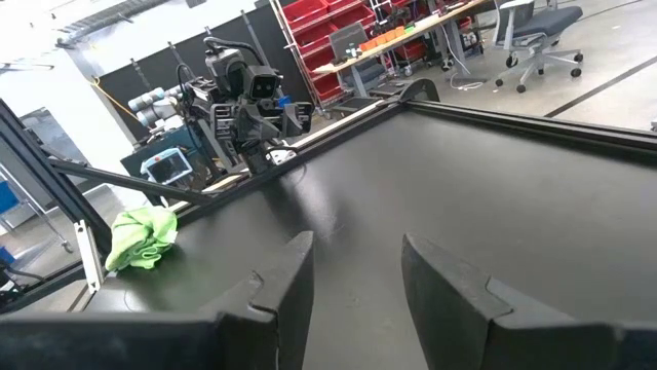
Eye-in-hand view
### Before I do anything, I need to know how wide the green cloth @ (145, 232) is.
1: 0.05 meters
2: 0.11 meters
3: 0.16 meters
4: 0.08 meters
2

